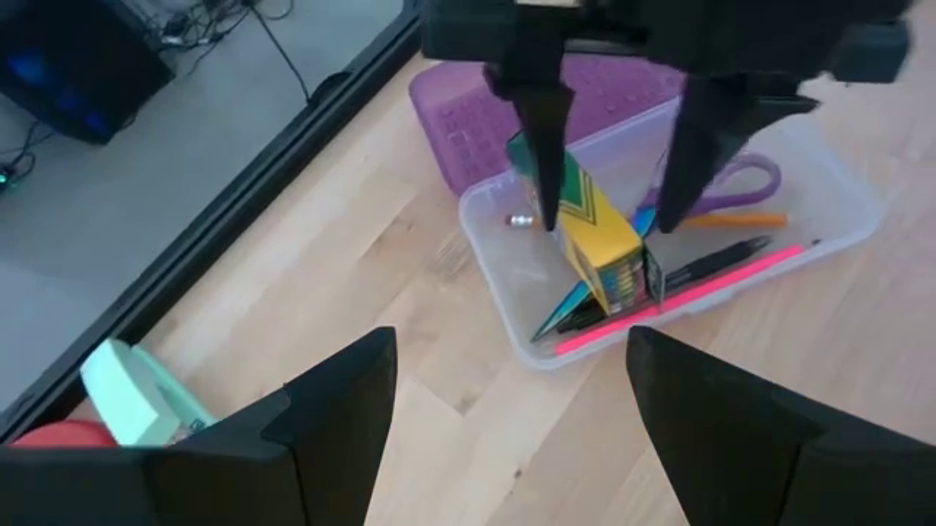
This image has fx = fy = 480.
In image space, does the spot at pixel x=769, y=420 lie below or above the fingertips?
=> Below.
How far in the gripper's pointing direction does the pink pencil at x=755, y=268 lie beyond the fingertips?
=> 6.6 inches.
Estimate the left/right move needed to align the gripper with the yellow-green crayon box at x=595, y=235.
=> 2.0 inches right.
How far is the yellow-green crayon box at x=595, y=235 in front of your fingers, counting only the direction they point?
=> 5.0 inches.
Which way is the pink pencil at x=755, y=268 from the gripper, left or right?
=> Right.
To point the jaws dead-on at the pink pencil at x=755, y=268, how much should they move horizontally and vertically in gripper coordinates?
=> 6.2 inches right, 1.6 inches down.
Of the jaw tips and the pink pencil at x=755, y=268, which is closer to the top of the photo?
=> The pink pencil at x=755, y=268.
